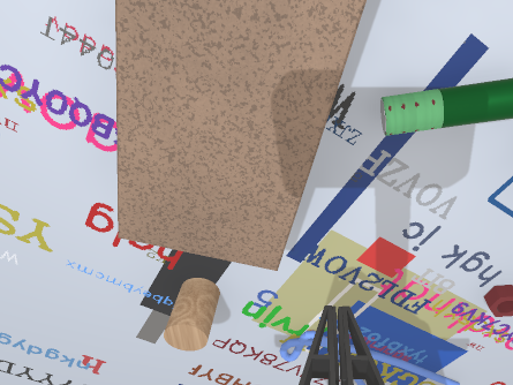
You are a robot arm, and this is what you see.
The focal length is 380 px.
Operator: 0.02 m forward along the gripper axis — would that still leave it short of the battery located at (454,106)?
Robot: Yes
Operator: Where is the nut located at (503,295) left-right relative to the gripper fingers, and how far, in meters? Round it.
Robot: Probably 0.09 m right.
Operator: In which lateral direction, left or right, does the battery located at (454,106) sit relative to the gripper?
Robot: For the battery located at (454,106), it's right.
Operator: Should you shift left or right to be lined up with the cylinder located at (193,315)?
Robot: Should be left.
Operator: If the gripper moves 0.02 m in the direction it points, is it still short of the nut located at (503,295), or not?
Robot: Yes
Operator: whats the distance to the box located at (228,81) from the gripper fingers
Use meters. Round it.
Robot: 0.09 m, roughly.
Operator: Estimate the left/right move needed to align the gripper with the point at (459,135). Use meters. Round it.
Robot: 0.05 m right or so.
